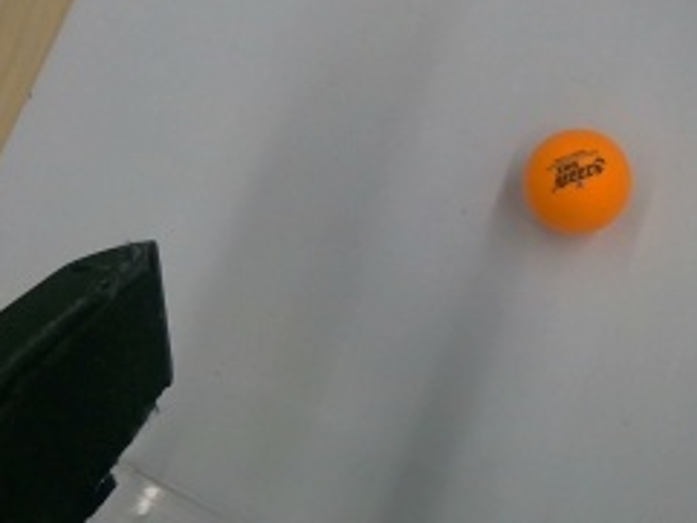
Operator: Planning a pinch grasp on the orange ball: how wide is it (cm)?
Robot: ~3.8 centimeters
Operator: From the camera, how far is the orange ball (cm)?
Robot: ~22.4 centimeters
